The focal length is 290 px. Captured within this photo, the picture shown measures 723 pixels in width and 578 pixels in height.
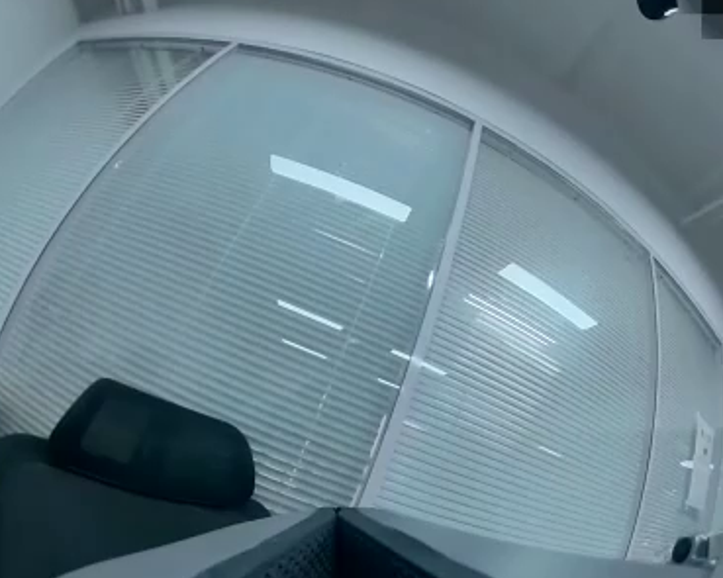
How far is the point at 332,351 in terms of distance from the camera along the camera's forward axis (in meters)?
0.692

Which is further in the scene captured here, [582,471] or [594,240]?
[594,240]

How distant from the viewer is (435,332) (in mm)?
767

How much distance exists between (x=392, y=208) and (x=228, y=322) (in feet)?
1.897

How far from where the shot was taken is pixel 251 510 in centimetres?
44.6

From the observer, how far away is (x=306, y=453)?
57.7 cm

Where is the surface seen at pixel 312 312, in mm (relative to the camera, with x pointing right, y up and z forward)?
(-120, -56, 721)

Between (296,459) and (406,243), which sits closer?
(296,459)

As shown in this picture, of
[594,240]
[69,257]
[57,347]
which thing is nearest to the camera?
[57,347]

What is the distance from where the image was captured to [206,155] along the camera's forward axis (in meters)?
0.850

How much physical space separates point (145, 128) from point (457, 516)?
1513mm

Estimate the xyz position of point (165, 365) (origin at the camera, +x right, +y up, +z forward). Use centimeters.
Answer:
(-45.3, -16.0, 58.2)

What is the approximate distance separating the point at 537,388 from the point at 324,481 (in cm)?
65.5

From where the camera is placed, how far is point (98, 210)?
0.694m

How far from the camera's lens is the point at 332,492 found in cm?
55.2

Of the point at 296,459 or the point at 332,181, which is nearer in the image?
the point at 296,459

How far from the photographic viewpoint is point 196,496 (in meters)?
0.383

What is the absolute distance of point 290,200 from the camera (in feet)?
2.769

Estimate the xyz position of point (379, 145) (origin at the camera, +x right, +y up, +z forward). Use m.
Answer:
(0.065, 0.498, 1.026)

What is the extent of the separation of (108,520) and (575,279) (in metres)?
1.420

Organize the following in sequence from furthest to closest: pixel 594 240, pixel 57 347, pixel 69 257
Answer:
pixel 594 240 > pixel 69 257 > pixel 57 347

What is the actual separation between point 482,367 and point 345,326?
38.7 cm

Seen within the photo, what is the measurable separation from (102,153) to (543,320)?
5.000ft
